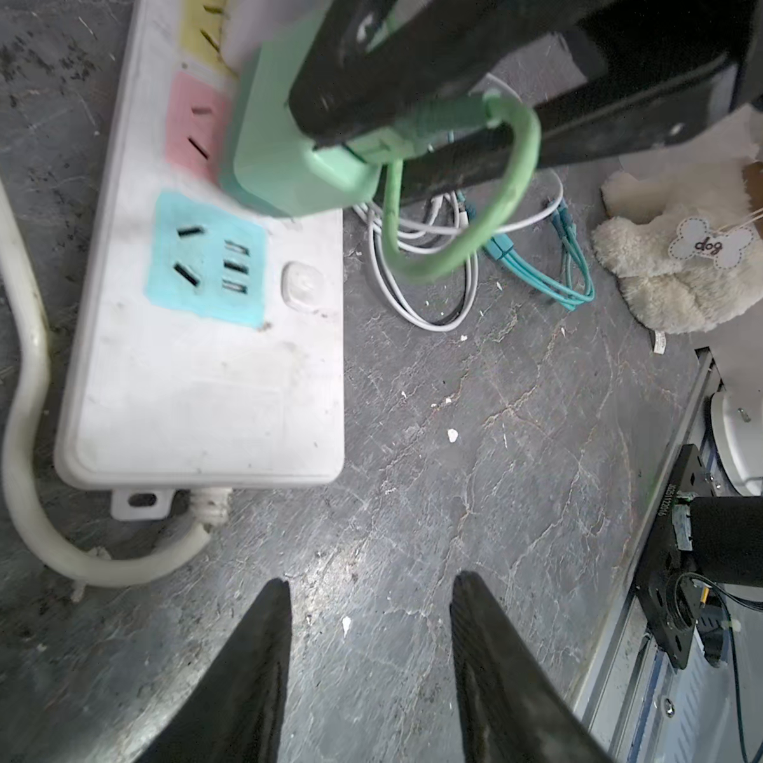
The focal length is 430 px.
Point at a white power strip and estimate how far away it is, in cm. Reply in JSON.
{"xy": [206, 367], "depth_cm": 12.5}
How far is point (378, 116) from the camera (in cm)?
8.5
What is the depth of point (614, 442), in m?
0.34
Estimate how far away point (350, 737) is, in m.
0.15
